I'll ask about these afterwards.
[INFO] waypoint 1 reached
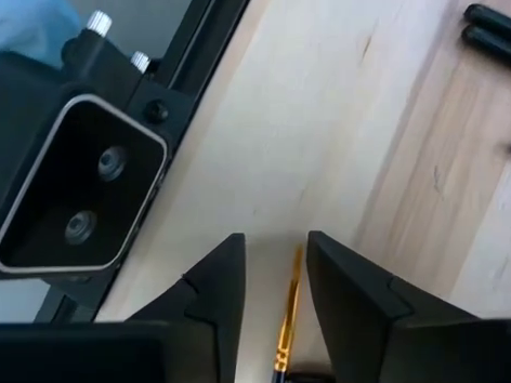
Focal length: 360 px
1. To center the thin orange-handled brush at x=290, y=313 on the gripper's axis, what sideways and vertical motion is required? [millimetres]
right by 1 millimeter / down by 12 millimeters
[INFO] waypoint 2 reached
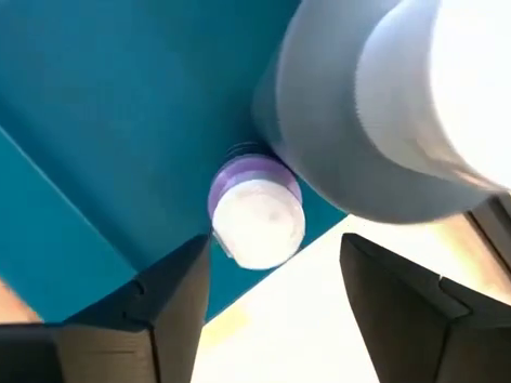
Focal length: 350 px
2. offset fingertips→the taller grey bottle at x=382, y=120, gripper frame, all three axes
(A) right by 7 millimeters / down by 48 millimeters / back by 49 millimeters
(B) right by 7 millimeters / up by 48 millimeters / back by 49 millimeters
(B)
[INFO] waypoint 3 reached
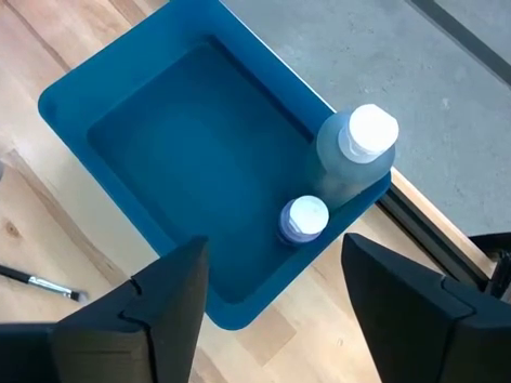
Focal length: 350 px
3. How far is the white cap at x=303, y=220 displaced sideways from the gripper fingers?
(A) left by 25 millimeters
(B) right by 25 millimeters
(B)
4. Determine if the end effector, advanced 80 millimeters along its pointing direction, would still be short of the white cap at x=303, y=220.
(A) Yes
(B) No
(A)
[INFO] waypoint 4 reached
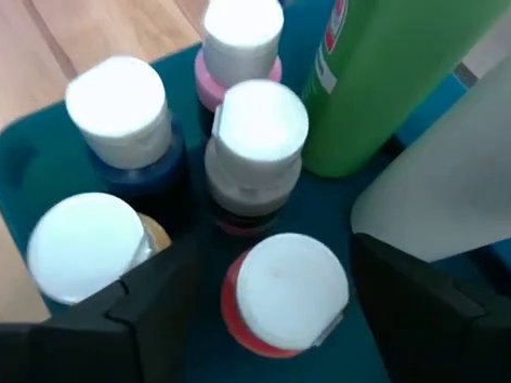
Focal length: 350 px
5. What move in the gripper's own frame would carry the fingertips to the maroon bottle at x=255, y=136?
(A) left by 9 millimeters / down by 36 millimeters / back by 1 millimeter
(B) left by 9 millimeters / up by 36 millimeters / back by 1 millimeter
(B)
